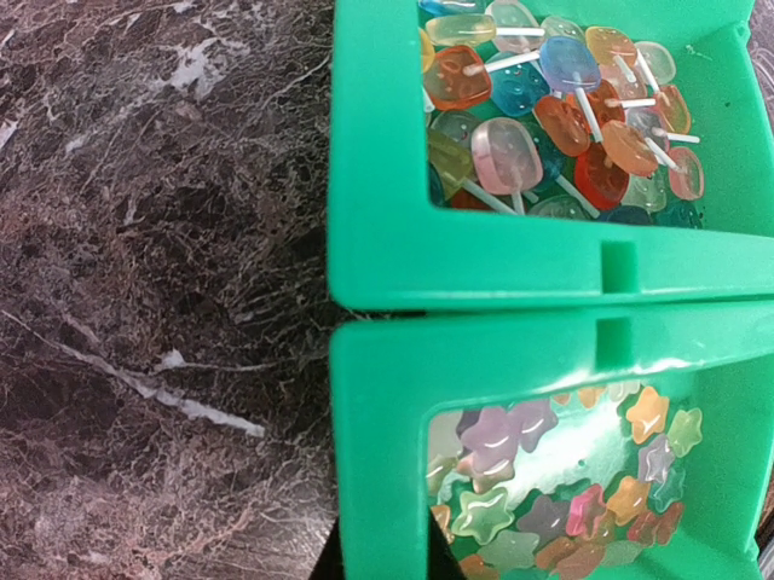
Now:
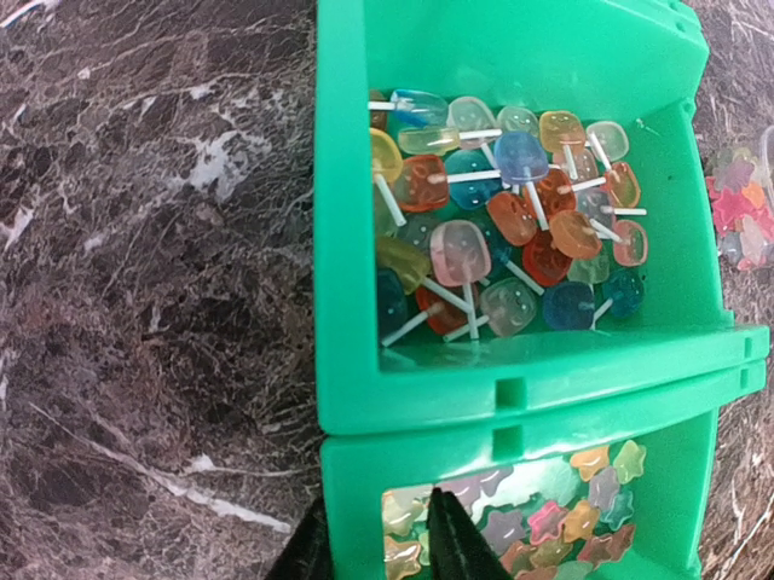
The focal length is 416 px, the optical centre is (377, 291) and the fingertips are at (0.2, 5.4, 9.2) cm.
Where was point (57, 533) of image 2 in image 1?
[25, 453]
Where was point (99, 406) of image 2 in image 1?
[71, 305]
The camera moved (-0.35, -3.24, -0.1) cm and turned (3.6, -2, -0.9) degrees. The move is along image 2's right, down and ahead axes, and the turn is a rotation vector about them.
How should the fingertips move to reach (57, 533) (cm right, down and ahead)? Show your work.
Match in image 1: (25, 453)
Lens distortion: too large to triangulate
Depth by eye ≈ 11.9 cm
Right of the camera ≈ -13.6 cm
Down from the camera ≈ 10.3 cm
From the fingertips = (right, down, depth) − fingertips = (-13.6, 10.3, 11.9) − (0.2, 5.4, 9.2) = (-13.8, 4.9, 2.7) cm
Between the fingers? no
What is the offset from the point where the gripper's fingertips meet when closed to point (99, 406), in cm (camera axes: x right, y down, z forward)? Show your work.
Match in image 1: (71, 305)
Lens distortion: too large to triangulate
Depth by eye ≈ 13.0 cm
Right of the camera ≈ -10.6 cm
Down from the camera ≈ 4.4 cm
From the fingertips = (right, down, depth) − fingertips = (-10.6, 4.4, 13.0) − (0.2, 5.4, 9.2) = (-10.8, -1.0, 3.8) cm
Between the fingers? no
